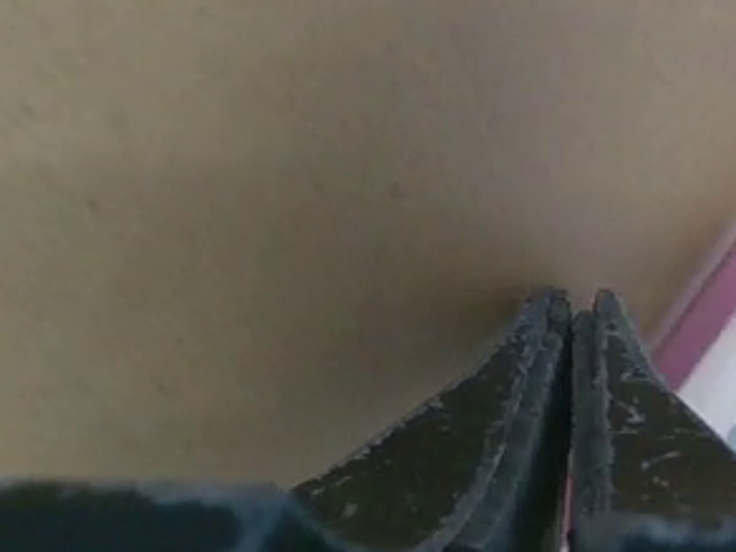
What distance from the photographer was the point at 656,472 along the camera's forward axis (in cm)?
8.2

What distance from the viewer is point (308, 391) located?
0.14 m

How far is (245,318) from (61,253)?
22 millimetres

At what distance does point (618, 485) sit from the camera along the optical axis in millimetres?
81

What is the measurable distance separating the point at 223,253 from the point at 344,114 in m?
0.02

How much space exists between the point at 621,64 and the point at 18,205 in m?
0.07

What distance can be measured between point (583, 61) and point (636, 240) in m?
0.03

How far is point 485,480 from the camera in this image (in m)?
0.08

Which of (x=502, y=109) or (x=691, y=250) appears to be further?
(x=691, y=250)

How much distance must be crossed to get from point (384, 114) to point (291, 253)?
0.02 meters

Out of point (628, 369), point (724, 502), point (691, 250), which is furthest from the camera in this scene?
point (691, 250)

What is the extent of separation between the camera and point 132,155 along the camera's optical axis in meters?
0.12

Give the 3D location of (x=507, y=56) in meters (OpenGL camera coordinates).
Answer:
(0.017, 0.026, -0.130)

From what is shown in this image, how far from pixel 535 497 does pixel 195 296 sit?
62mm

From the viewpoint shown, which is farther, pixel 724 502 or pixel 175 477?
pixel 175 477

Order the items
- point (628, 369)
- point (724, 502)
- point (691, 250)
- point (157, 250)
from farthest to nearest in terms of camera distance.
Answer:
point (691, 250) → point (157, 250) → point (628, 369) → point (724, 502)

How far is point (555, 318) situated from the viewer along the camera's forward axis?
128 millimetres

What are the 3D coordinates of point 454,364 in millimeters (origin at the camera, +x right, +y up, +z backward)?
(12, -12, -150)

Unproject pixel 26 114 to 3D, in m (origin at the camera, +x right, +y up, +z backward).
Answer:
(-0.033, 0.016, -0.116)

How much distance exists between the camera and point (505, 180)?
0.453 ft

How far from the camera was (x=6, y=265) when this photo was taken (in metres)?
0.12

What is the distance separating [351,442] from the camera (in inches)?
5.88
